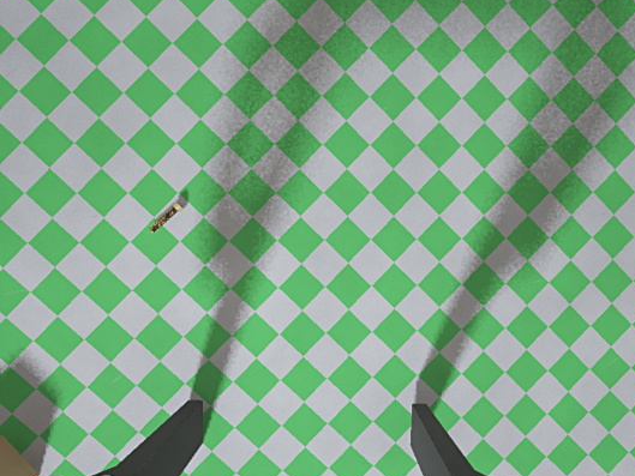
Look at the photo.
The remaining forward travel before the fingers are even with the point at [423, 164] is 1 cm.
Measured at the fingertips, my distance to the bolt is 12 cm.
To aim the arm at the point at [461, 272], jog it 8 cm to the right and 7 cm up.
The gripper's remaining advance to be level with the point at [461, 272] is 1 cm.
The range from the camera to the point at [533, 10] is 14 cm.
